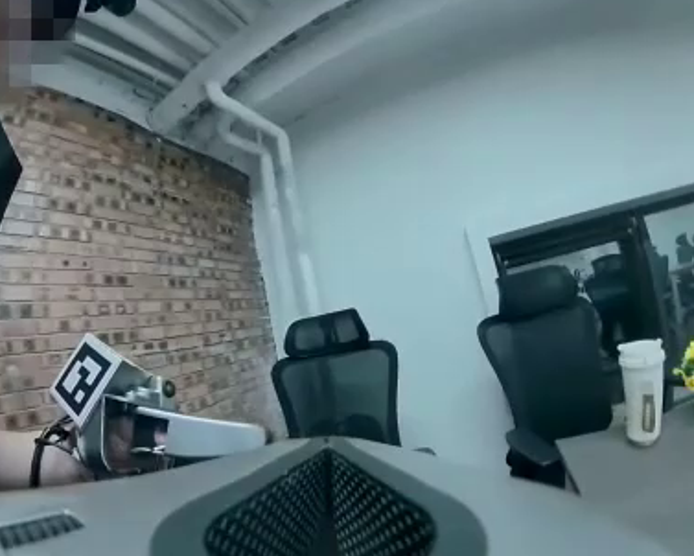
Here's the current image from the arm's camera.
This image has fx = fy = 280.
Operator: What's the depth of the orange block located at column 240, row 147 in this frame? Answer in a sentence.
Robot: I can't answer that: there isn't an orange block in the photo.
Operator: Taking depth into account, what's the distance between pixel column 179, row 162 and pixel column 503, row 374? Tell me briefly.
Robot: About 193 centimetres.
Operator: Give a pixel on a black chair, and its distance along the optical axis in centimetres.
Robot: column 551, row 352, 90 centimetres
